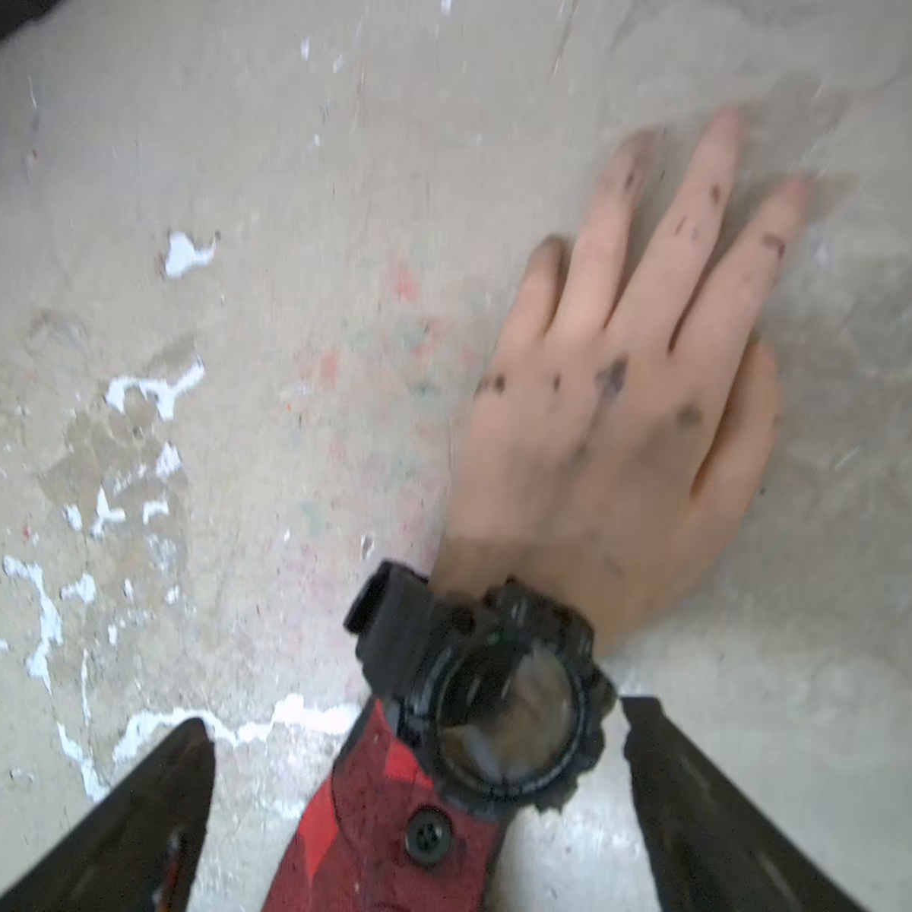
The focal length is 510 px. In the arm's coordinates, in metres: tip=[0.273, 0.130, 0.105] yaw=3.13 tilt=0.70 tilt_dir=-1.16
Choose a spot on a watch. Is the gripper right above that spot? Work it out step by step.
Watch: pixel (506, 704)
Spot straight below the gripper: (464, 699)
Error right in the image ~ 0.009 m
Error up in the image ~ -0.002 m
Image right, in the arm's axes = (cos(yaw), sin(yaw)) = (cos(3.13), sin(3.13)) = (-1.000, 0.012)
Image up, in the arm's axes = (-sin(yaw), cos(yaw)) = (-0.012, -1.000)
Move = error right * image right + error up * image up = 0.009 * (-1.000, 0.012) + (-0.002) * (-0.012, -1.000) = (-0.009, 0.002) m
Goal = tip + move = (0.273, 0.130) + (-0.009, 0.002) = (0.264, 0.132) m
Distance to move = sqrt((-0.009)**2 + 0.002**2) = 0.009 m
Lined up (within 0.02 m)? 0.009 < 0.02, so yes
